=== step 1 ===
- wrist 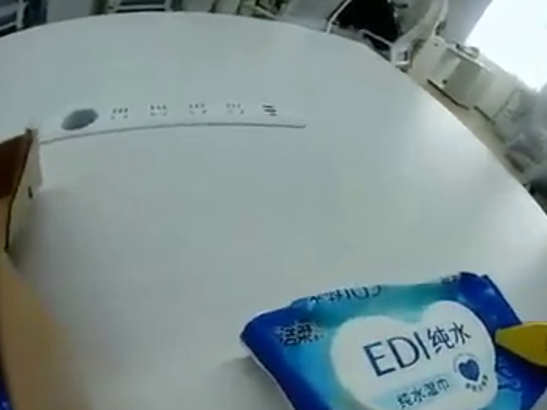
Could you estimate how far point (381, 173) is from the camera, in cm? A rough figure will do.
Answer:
About 34 centimetres
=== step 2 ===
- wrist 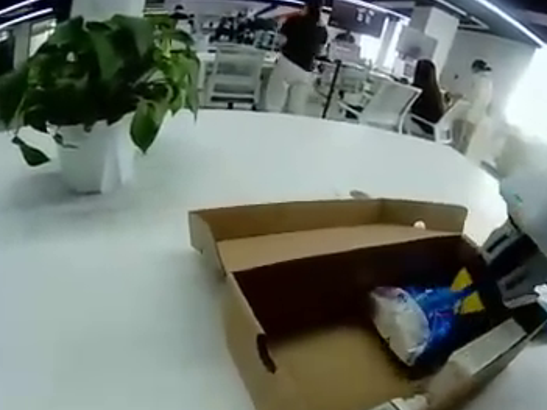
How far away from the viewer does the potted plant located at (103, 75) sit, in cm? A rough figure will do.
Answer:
About 36 centimetres
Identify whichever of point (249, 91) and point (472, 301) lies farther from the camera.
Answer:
Point (249, 91)
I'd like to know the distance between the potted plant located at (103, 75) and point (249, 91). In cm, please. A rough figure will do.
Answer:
About 281 centimetres
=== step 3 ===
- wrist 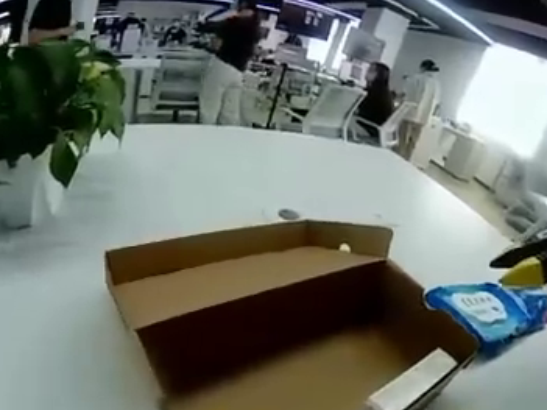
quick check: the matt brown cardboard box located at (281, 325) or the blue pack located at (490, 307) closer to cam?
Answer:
The matt brown cardboard box
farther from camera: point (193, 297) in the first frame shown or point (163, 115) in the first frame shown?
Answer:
Point (163, 115) in the first frame shown
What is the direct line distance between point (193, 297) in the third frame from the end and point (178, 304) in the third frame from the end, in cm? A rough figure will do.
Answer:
About 1 centimetre
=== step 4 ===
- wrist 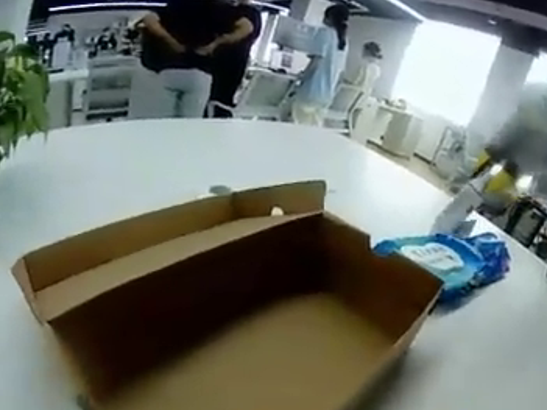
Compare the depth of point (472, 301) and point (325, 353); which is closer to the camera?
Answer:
Point (325, 353)
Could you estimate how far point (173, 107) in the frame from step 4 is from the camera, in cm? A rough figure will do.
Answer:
About 216 centimetres
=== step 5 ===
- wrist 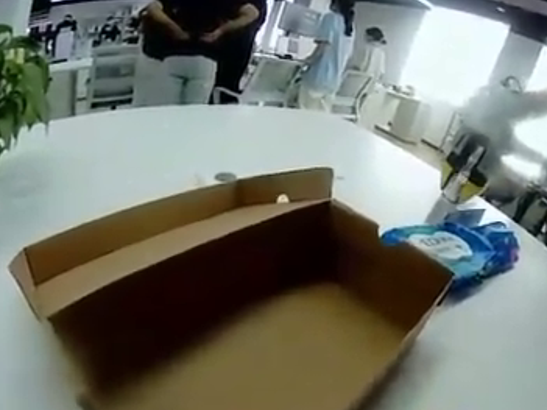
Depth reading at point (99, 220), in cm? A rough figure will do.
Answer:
About 32 centimetres
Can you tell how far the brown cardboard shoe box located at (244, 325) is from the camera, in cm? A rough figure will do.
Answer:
About 29 centimetres
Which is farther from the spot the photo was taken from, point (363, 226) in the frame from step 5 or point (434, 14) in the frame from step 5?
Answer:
Point (434, 14) in the frame from step 5
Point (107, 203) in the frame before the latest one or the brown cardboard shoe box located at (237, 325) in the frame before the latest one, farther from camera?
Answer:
Point (107, 203) in the frame before the latest one
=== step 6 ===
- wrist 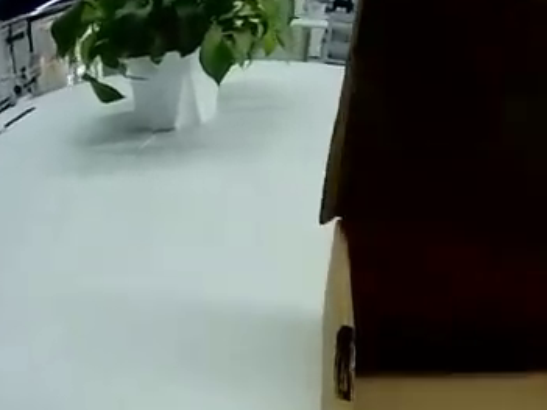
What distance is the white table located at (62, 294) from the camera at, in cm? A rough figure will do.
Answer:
About 24 centimetres
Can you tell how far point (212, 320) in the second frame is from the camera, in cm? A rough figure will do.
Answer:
About 31 centimetres
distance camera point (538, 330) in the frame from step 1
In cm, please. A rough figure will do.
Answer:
About 13 centimetres
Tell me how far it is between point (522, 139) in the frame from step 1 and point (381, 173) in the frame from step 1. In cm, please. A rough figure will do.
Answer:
About 202 centimetres
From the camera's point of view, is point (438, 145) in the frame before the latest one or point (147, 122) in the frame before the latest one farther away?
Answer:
Point (438, 145) in the frame before the latest one
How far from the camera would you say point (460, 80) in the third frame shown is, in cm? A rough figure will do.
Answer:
About 437 centimetres
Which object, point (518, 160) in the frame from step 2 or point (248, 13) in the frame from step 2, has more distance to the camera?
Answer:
Point (248, 13) in the frame from step 2
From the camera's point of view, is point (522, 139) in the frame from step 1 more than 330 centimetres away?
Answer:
No
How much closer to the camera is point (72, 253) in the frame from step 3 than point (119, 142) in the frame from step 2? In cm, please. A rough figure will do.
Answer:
8 centimetres
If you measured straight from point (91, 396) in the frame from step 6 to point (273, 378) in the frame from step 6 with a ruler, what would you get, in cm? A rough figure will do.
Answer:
About 13 centimetres
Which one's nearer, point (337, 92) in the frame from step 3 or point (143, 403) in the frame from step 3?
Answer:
Point (143, 403) in the frame from step 3
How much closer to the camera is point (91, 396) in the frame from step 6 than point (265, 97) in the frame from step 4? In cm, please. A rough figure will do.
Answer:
229 centimetres
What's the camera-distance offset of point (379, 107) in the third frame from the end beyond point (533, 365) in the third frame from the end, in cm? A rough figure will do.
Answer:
About 362 centimetres
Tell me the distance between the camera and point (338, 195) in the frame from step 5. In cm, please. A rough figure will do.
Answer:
About 58 centimetres
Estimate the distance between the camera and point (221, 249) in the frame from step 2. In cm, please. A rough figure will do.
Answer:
About 32 centimetres
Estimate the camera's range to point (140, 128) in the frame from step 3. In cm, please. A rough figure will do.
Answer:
About 91 centimetres
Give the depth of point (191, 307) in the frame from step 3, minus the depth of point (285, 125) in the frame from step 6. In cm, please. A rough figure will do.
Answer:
-24 centimetres
